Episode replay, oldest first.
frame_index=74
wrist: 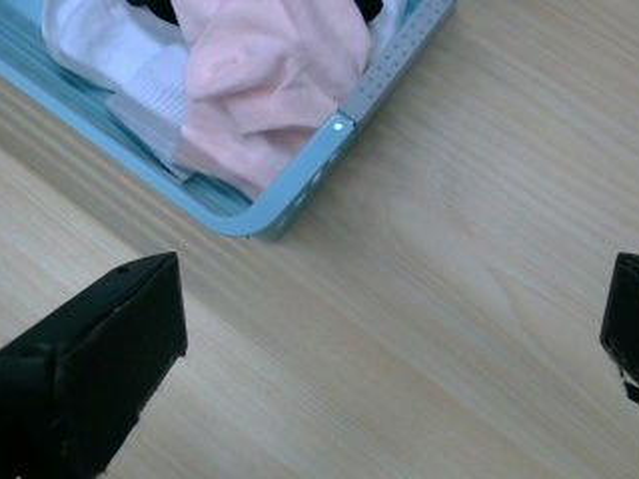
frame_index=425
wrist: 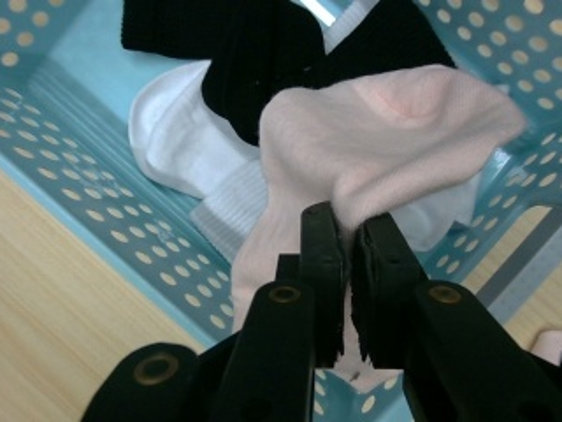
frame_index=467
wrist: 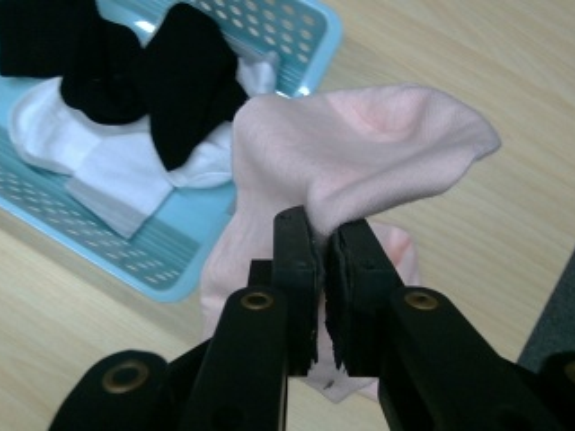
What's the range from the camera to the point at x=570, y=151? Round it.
13 inches.
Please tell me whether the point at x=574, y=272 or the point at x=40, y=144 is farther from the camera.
The point at x=574, y=272.
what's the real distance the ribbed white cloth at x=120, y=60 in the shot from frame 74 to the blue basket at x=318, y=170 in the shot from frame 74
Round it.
7 inches.
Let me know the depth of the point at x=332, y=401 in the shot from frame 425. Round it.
7 inches.
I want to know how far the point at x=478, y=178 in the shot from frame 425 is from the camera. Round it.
8 inches.
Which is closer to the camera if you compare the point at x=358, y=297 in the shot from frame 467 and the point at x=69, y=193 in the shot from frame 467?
The point at x=358, y=297 in the shot from frame 467.
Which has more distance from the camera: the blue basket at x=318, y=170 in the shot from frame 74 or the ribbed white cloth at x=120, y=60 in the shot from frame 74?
The ribbed white cloth.
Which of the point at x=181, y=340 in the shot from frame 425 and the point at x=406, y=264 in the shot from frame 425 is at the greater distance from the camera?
The point at x=181, y=340 in the shot from frame 425.
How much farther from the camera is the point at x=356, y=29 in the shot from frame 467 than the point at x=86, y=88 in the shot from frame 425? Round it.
3 inches.
